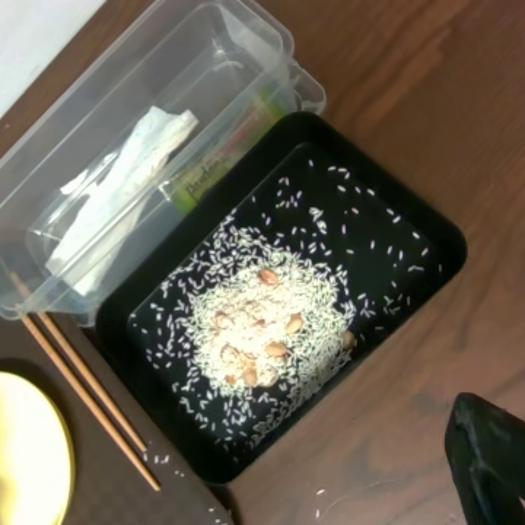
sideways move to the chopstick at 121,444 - left: 0.080 metres
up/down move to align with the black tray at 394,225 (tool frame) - down: 0.063 metres
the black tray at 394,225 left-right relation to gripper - right
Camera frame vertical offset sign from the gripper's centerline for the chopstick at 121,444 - down
